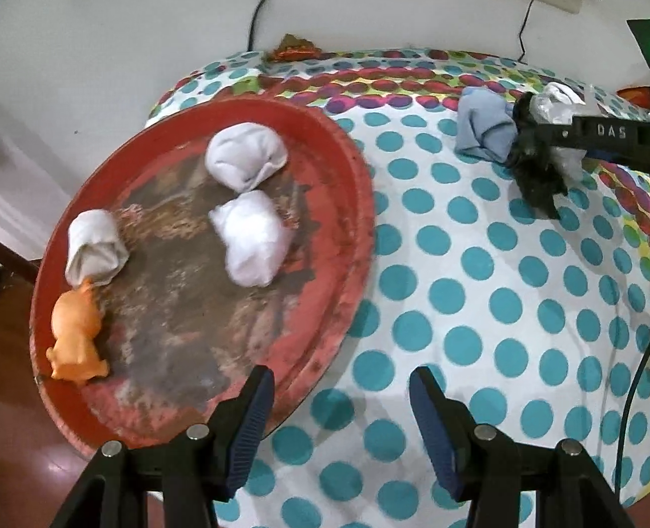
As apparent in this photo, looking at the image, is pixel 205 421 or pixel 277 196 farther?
pixel 277 196

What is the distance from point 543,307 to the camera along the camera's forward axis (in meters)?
0.17

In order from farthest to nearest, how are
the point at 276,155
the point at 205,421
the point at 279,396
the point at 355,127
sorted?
the point at 355,127
the point at 276,155
the point at 205,421
the point at 279,396

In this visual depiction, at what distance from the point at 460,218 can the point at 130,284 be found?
268mm

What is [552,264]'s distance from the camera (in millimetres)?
177

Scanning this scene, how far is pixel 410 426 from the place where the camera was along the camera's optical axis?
0.486 feet

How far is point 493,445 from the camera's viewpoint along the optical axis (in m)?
0.06

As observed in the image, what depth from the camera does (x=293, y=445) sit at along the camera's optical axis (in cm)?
15.3

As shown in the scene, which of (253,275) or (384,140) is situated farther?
(384,140)

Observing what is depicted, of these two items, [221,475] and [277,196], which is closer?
[221,475]

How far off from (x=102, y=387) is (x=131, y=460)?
0.18 metres

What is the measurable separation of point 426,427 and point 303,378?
2.53 inches

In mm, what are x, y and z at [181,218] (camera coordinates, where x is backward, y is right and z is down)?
(-247, -125, -41)

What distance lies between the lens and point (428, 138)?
24.6cm

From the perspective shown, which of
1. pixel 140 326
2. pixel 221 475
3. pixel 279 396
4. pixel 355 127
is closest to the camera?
pixel 221 475

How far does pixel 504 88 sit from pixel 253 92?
0.969 feet

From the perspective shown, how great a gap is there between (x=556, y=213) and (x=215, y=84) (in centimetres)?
38.5

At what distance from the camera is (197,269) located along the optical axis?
219mm

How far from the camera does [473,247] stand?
193mm

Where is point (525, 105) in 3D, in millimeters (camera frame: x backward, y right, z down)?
(-209, 178, -150)

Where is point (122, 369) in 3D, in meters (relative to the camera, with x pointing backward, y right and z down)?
(-0.190, -0.158, 0.077)

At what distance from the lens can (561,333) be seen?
154mm

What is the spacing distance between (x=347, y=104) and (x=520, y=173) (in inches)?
7.04
